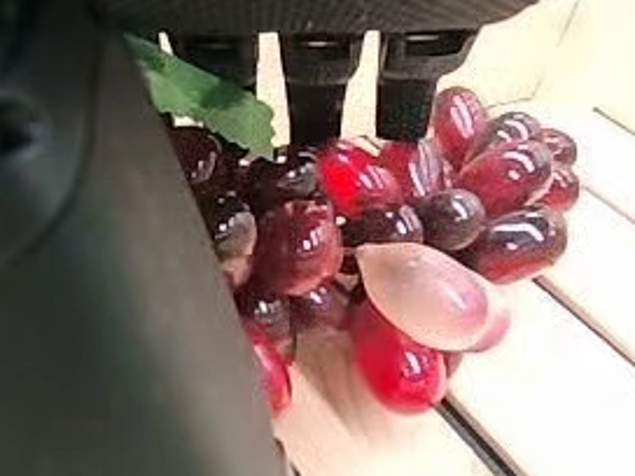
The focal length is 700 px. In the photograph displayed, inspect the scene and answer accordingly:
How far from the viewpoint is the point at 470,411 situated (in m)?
0.207

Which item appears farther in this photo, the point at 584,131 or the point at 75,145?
the point at 584,131

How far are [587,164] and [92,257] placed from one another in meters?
0.282

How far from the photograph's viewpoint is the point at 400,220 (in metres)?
0.171

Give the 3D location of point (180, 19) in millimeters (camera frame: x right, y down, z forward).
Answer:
(-15, -24, 74)

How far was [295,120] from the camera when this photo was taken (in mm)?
171

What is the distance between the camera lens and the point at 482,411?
8.19 inches

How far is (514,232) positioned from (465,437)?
0.060 metres

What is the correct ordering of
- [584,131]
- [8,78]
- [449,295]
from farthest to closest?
1. [584,131]
2. [449,295]
3. [8,78]

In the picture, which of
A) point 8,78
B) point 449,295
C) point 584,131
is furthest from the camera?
point 584,131

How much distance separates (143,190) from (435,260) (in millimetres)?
116

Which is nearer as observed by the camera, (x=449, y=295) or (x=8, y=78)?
(x=8, y=78)

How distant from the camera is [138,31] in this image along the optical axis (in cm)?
7.7

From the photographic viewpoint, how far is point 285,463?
0.091 meters

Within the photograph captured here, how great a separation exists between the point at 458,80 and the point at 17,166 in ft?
0.974

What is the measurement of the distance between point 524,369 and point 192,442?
0.573 ft

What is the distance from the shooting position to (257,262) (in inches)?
6.42

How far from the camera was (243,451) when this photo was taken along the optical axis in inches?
2.95

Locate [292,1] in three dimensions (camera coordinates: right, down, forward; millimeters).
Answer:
(-3, -24, 70)

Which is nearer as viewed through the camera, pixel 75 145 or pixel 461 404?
pixel 75 145

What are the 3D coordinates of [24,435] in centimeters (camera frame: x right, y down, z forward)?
(-2.5, 1.7, 5.8)

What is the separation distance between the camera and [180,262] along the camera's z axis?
64 millimetres

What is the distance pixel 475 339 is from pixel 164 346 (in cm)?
11.8
